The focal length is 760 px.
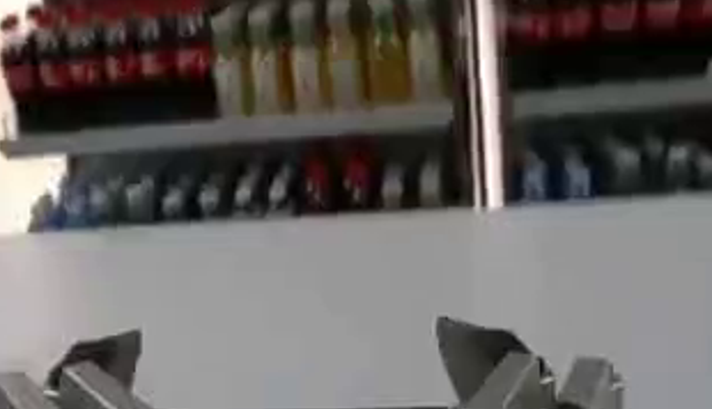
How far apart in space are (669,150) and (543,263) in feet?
3.145

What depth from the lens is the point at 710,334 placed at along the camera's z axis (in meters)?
0.441

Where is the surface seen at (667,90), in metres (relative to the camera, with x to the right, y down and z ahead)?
(0.514, -0.190, 1.321)

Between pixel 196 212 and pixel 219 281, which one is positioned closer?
pixel 219 281

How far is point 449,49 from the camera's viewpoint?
1.360m

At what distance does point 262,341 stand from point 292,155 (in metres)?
1.155

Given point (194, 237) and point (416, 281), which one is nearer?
point (416, 281)

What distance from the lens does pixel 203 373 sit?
0.436 metres

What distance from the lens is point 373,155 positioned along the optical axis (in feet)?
5.058

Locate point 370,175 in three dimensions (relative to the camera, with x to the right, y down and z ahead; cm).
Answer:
(2.5, -5.5, 146.4)

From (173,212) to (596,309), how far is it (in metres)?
1.104

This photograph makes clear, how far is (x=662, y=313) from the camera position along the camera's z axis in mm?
467

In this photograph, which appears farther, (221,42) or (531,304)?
(221,42)

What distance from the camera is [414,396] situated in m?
0.402

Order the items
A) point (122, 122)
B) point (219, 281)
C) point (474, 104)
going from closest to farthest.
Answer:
point (219, 281) < point (474, 104) < point (122, 122)

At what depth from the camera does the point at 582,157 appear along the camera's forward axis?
1482 millimetres

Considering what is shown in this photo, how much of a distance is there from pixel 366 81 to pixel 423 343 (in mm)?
978

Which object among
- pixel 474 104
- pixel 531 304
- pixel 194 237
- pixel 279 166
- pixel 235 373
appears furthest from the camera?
pixel 279 166

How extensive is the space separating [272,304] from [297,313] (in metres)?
0.023

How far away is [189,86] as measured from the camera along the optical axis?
1432 millimetres

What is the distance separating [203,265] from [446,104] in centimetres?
83.9

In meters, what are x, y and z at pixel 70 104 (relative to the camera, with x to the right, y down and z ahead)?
(-0.571, -0.199, 1.462)

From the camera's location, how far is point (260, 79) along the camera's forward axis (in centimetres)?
138.5
